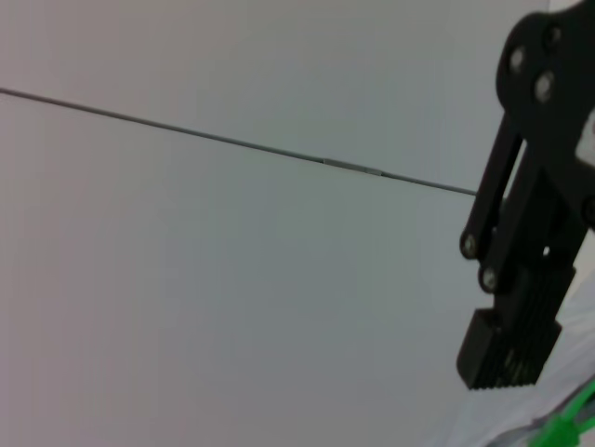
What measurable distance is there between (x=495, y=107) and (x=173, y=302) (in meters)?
0.287

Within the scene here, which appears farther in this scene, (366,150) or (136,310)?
(366,150)

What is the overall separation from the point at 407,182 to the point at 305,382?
165mm

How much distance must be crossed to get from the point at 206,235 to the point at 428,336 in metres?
0.170

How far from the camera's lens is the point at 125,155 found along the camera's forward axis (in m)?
0.397

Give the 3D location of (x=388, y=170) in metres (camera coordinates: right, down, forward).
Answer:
(0.073, -0.041, 0.425)

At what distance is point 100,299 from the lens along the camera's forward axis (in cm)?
37.1

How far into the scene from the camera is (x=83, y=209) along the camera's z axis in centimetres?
38.4

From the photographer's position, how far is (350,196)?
41.6 centimetres

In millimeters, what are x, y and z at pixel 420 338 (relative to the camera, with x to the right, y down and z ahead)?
(91, 79, 398)

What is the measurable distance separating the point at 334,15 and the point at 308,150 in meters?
0.114

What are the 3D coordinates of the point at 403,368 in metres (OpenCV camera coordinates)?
(0.077, 0.098, 0.391)

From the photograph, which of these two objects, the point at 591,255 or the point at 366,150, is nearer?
the point at 591,255

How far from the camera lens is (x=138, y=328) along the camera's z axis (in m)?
0.370

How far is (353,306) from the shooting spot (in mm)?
396

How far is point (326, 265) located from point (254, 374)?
9.0 cm

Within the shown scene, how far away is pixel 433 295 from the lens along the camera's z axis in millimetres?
408

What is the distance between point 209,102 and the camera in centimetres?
41.5

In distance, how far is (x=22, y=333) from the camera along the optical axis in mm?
358

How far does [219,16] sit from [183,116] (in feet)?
0.284
